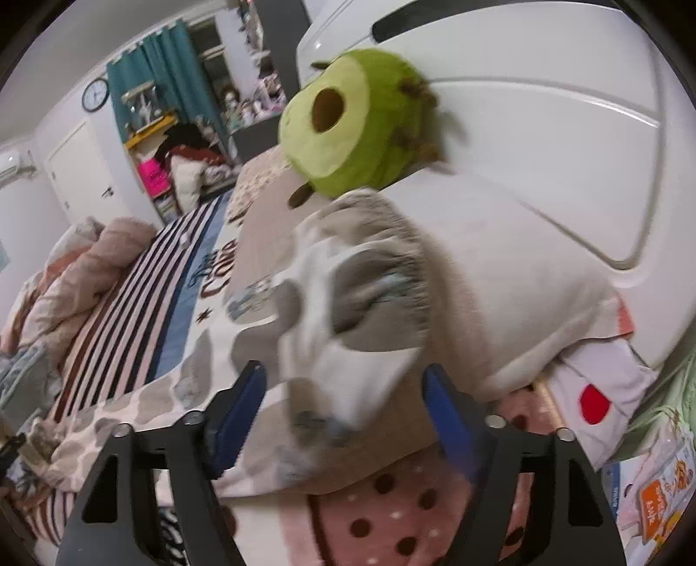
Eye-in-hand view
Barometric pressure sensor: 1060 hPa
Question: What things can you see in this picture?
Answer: A bed with pillows, bunched-up bedding and an avocado plush, with a clock, teal curtains and a door behind.

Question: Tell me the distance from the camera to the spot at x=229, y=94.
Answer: 204.5 centimetres.

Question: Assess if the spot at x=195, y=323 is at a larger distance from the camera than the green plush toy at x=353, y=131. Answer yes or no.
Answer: Yes.

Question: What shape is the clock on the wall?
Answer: Round

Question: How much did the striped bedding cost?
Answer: I can't tell its price from a photo.

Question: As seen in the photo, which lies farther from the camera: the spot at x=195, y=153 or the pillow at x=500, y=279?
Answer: The spot at x=195, y=153.

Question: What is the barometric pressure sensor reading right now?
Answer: 1060 hPa

